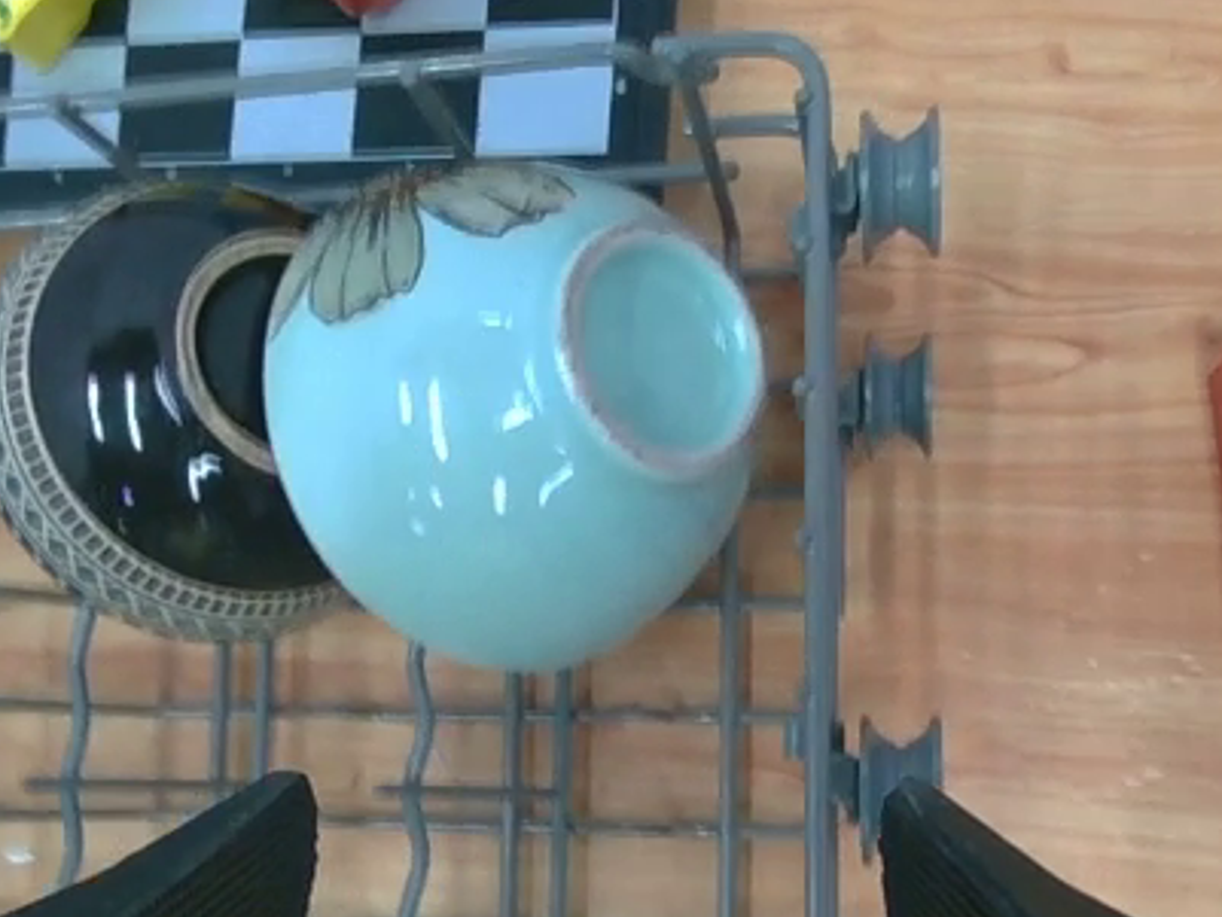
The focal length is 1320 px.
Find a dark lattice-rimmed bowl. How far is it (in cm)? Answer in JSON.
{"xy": [99, 428], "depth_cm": 27.3}
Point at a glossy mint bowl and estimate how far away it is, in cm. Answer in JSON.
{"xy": [510, 412], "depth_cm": 25.0}
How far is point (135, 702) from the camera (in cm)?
37.2
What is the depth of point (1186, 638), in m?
0.32
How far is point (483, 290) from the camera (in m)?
0.25
